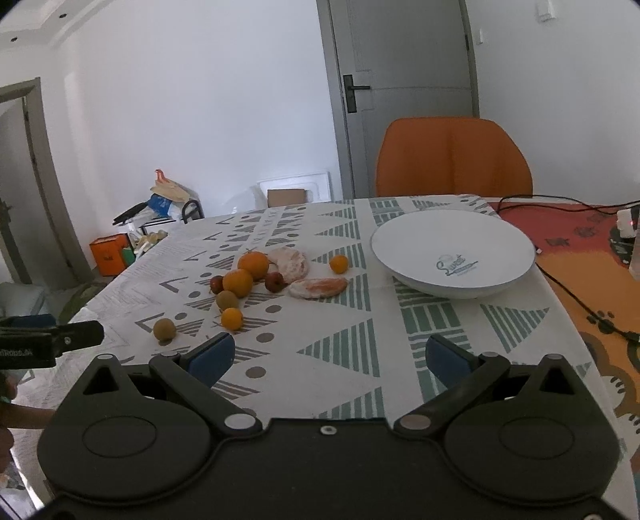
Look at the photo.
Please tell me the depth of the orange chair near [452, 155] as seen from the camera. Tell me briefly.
The camera is 81.0 cm from the orange chair near [452, 155].
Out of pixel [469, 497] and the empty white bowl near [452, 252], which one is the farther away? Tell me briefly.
The farther one is the empty white bowl near [452, 252].
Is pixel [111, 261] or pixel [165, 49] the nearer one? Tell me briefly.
That would be pixel [165, 49].
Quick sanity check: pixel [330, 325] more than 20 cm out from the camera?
Yes
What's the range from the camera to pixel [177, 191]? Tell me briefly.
I'd say 182.1 cm.
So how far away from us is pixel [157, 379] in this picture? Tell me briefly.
Looks like 7.2 cm.
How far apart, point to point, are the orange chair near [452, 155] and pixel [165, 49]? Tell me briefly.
That's roughly 200.6 cm.
